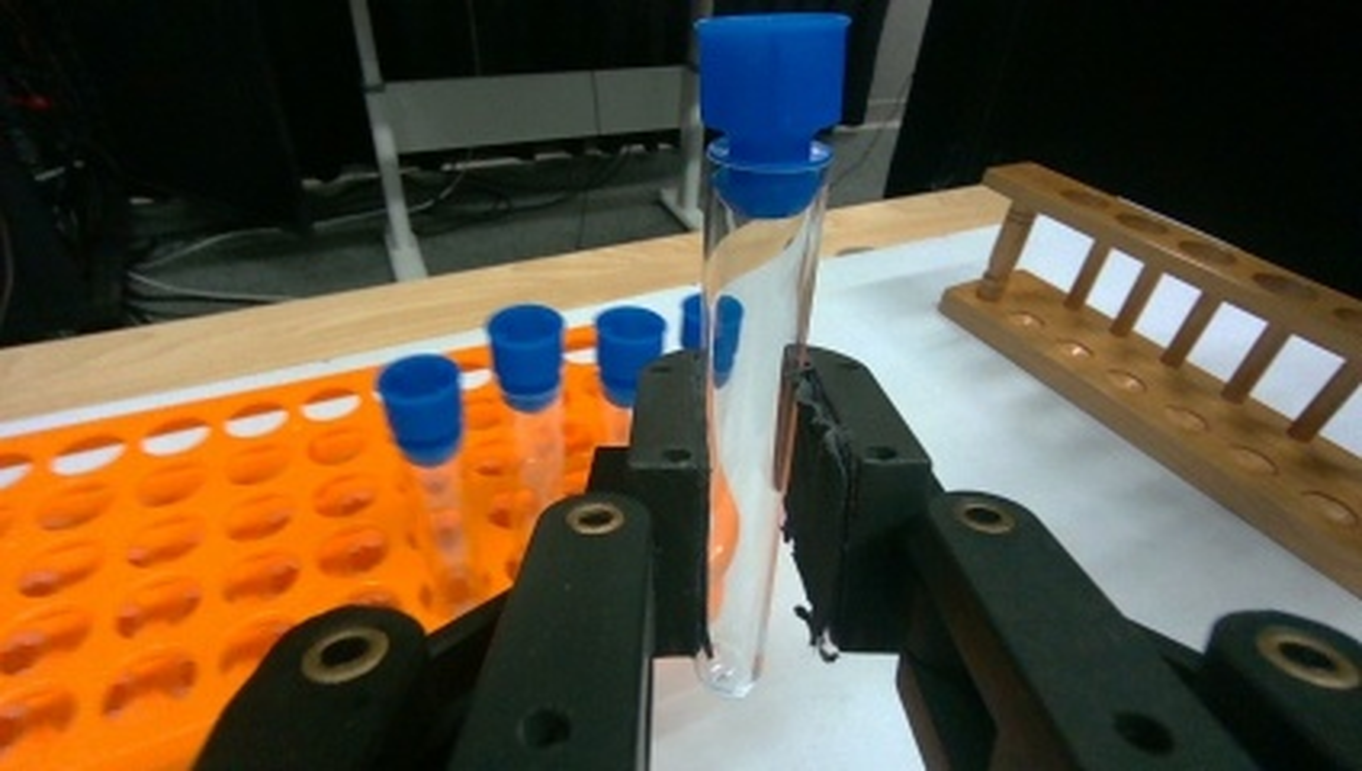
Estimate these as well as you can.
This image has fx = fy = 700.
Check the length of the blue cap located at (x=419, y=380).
22 millimeters.

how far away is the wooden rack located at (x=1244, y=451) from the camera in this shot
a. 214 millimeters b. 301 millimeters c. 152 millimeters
b

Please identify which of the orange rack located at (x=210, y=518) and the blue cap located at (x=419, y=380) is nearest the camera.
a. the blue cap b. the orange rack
a

